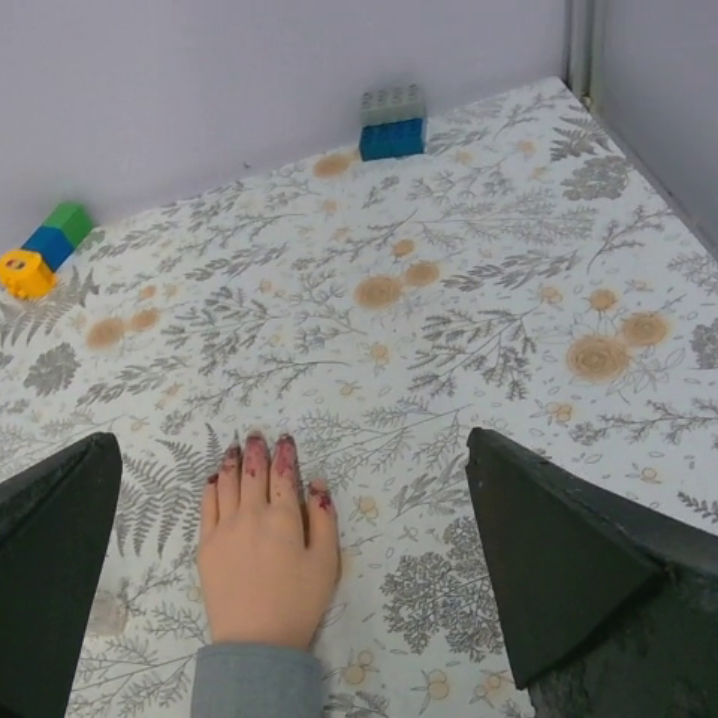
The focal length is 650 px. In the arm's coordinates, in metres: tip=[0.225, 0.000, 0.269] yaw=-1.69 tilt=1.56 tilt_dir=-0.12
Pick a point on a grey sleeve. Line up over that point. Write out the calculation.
Grey sleeve: pixel (259, 681)
Spot straight below the gripper: (436, 699)
Gap right in the image ≈ -0.083 m
Gap up in the image ≈ 0.003 m
Image right, in the arm's axes = (cos(yaw), sin(yaw)) = (cos(-1.69), sin(-1.69)) = (-0.119, -0.993)
Image up, in the arm's axes = (-sin(yaw), cos(yaw)) = (0.993, -0.119)
Move = gap right × image right + gap up × image up = -0.083 × (-0.119, -0.993) + 0.003 × (0.993, -0.119) = (0.013, 0.082) m
Target = tip + move = (0.225, 0.000) + (0.013, 0.082) = (0.238, 0.082) m
Distance to move = √(0.013² + 0.082²) = 0.083 m
Lined up before moving (within 0.02 m)? 0.083 ≥ 0.02, so no
